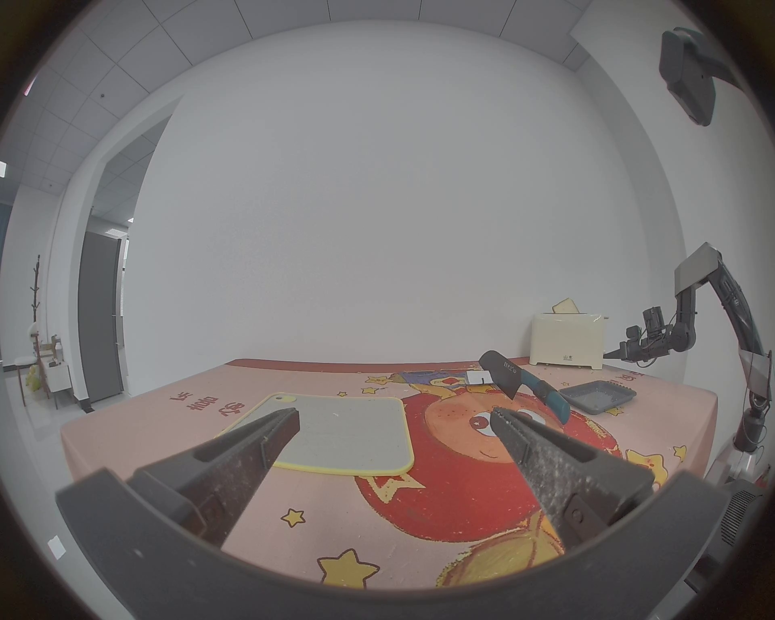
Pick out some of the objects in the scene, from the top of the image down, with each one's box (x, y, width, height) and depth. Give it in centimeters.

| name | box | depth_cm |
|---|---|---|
| cream toaster | [530, 313, 74, 56] | 47.5 |
| black and teal cleaver | [479, 350, 92, 75] | 37.2 |

